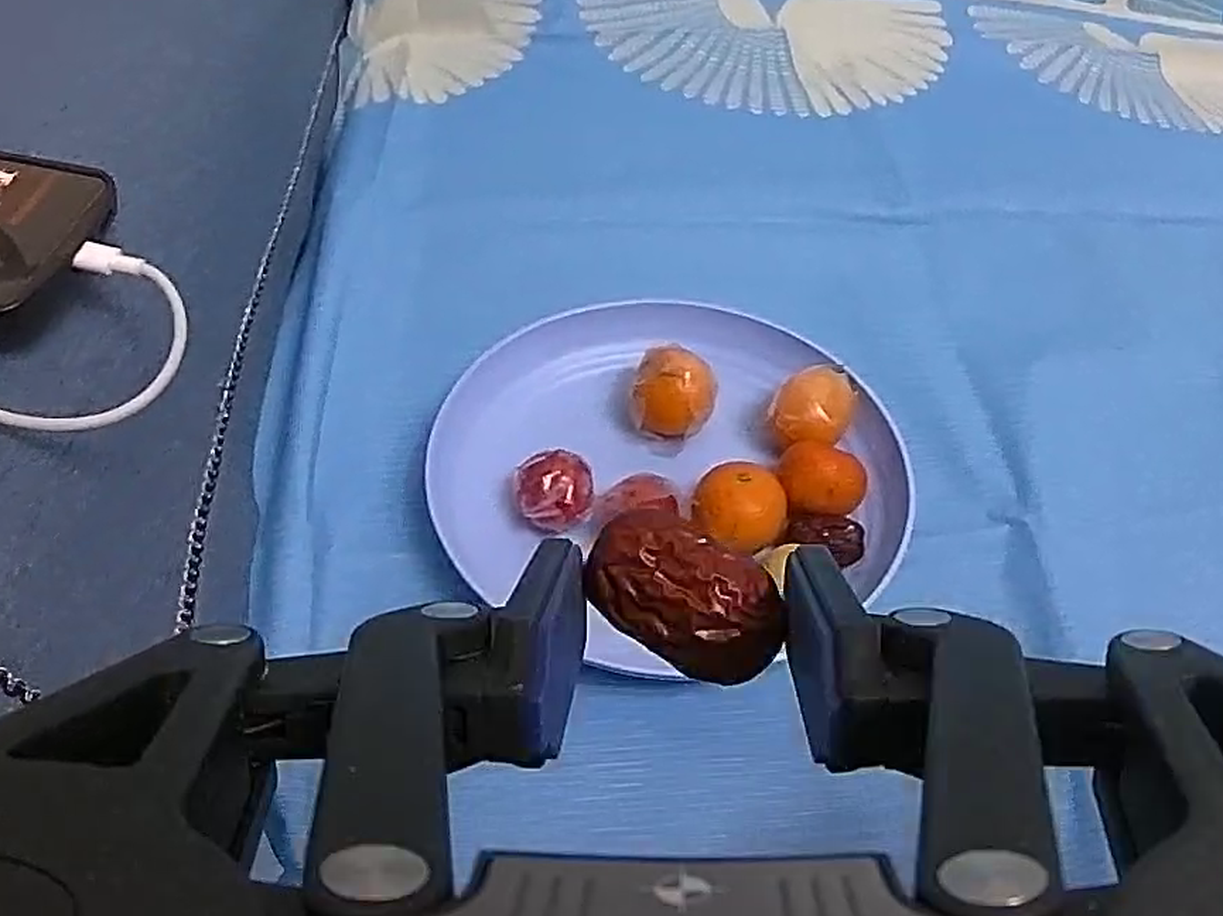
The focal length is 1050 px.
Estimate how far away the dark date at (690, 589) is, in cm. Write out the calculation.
True span ~ 1.7 cm
Opposite edges: (650, 649), (720, 546)
Apparent span = sqrt((720 - 650)**2 + (649 - 546)**2) = 125 px
Depth = focal length * true span / apparent span = 1050 * 1.7 / 125 = 14.3 cm
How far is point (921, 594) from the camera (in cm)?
41.4
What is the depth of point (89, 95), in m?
0.378
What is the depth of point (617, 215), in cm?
59.1
